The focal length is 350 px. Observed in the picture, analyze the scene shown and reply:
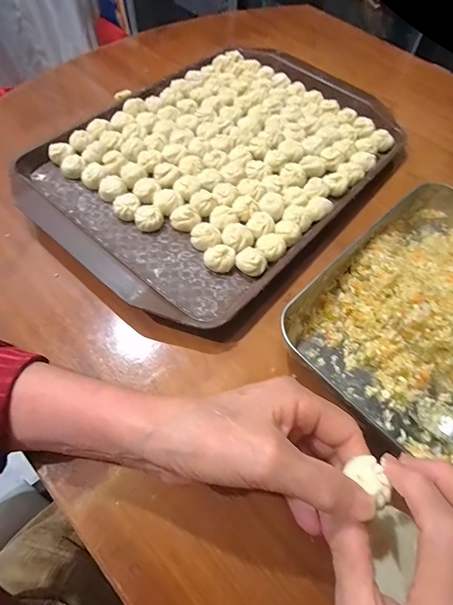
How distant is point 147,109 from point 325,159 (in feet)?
0.750

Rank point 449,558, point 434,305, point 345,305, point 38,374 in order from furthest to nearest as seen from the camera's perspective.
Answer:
point 345,305
point 434,305
point 38,374
point 449,558

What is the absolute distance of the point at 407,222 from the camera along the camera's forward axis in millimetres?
380

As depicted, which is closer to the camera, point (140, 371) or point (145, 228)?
point (140, 371)

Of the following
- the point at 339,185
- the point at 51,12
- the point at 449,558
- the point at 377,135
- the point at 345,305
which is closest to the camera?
the point at 449,558

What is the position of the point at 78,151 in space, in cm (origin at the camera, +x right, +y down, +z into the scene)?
(-16.8, -17.2, 40.0)

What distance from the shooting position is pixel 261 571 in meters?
0.238

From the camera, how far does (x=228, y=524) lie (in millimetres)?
248

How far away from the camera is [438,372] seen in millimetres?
295

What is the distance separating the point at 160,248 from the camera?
351 mm

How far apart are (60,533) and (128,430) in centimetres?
39.5

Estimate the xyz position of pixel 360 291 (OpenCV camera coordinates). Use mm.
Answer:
(123, -10, 323)

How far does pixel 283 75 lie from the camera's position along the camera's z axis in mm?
495

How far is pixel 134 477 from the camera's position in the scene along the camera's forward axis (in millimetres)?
258

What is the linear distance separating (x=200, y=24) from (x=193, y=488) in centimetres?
71.1

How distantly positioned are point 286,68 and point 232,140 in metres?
0.181

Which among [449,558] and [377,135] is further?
[377,135]

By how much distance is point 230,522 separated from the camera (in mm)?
248

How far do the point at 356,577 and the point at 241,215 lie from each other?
296 mm

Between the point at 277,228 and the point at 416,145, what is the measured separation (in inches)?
19.13

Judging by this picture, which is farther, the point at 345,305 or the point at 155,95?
the point at 155,95

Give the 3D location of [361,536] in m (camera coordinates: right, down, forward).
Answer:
(0.071, 0.123, 0.185)

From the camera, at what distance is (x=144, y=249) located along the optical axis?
0.347 meters
